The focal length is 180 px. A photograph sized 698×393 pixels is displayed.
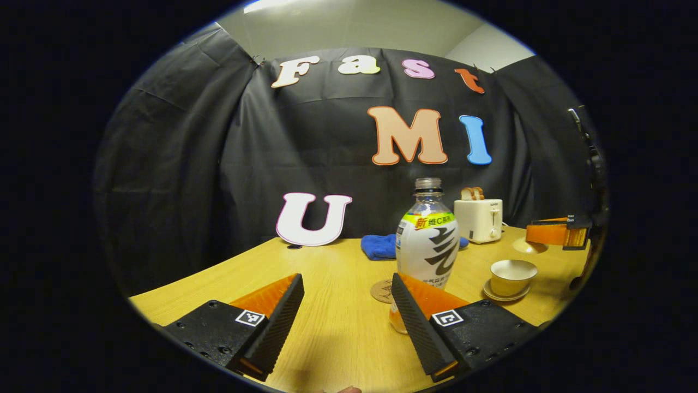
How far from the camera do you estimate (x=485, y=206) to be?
0.436 metres

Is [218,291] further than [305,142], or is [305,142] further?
[305,142]

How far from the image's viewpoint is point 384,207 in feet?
2.624

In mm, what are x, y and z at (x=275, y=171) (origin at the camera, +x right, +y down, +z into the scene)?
(-357, -151, 791)

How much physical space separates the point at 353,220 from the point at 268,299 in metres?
0.724

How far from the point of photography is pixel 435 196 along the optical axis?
0.153 m

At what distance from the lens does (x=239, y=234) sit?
719mm

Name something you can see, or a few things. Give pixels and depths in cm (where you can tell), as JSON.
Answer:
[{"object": "coaster", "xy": [381, 291], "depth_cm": 26.5}, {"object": "uncovered teacup", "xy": [512, 274]}, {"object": "water bottle", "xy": [428, 248]}]

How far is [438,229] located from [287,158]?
0.809m

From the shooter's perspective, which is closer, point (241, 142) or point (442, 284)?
point (442, 284)

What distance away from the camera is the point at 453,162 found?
28.51 inches

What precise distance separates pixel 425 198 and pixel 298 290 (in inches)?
5.80

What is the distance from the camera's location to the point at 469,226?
1.653 ft

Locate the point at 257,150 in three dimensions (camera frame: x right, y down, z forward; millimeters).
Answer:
(-466, -280, 771)

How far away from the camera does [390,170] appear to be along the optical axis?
794mm

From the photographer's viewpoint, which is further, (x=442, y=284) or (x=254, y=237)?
(x=254, y=237)

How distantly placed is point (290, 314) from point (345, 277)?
0.275 m

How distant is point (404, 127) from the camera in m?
0.766
